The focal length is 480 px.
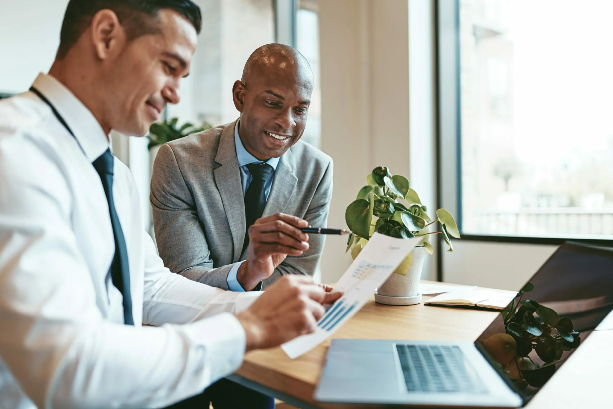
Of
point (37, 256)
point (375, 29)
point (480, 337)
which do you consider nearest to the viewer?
point (37, 256)

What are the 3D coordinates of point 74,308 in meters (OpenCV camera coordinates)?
(-0.29, 0.13, 0.61)

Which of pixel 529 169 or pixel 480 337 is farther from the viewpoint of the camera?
pixel 529 169

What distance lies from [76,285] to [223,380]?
1028 mm

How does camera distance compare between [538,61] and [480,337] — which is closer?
[480,337]

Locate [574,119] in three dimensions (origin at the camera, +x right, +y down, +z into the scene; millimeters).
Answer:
(1190, -379, 2145)

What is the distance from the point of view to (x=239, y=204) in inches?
65.4

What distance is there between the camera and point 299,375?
2.57 ft

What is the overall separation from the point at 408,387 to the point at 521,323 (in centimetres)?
36

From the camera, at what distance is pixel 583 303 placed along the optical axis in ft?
2.81

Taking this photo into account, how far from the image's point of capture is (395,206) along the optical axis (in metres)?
1.28

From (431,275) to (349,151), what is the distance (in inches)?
31.2

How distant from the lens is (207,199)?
5.40 feet

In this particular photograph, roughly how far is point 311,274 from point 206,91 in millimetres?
3320

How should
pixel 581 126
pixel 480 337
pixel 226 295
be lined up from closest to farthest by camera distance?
pixel 480 337 < pixel 226 295 < pixel 581 126

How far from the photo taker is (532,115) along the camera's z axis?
2.28 m

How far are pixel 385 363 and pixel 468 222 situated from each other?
1.82 metres

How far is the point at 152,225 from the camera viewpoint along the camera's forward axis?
4.37 m

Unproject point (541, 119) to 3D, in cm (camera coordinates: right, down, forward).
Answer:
(110, -40, 226)

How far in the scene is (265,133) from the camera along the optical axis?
64.4 inches

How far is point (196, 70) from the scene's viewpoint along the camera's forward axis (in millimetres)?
4697

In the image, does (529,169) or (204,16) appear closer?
(529,169)

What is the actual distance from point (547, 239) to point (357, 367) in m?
1.56
